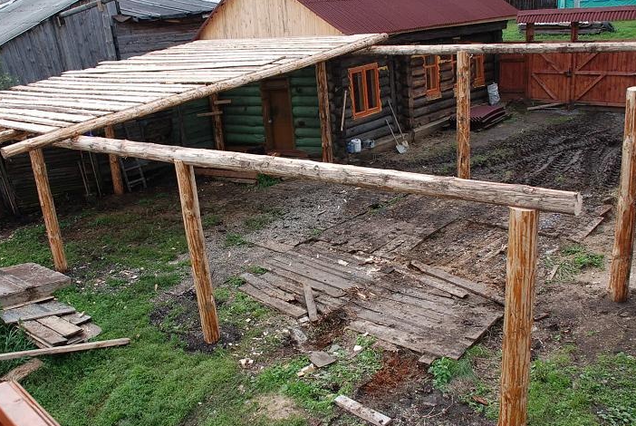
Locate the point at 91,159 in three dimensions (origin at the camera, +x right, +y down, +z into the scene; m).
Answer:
(-5.42, -1.27, 14.08)

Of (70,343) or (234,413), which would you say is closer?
(234,413)

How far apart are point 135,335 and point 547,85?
1606 centimetres

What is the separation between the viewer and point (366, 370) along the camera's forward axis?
6606 mm

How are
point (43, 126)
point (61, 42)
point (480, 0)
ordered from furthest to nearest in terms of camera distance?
point (480, 0), point (61, 42), point (43, 126)

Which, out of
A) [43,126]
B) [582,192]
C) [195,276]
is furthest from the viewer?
[582,192]

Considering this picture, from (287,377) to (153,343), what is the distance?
77.8 inches

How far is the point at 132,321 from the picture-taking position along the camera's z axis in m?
8.06

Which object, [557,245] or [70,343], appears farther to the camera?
[557,245]

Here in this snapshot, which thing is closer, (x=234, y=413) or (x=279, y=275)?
(x=234, y=413)

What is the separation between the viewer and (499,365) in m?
6.50

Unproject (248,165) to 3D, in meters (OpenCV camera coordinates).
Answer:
(-0.75, -0.51, 6.40)

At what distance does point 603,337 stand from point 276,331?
3809 mm

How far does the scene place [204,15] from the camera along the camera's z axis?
1752 centimetres

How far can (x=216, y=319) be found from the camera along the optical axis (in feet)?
24.4

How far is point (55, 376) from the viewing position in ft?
22.8

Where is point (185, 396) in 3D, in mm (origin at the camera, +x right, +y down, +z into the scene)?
(-1441, 1991, 6398)

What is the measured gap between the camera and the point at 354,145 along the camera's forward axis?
15.1m

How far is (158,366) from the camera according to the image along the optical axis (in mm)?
7002

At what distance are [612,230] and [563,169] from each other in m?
3.62

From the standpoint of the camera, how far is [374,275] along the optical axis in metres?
8.87

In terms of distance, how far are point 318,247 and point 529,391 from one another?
4.71 m

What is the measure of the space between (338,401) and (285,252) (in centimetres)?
415
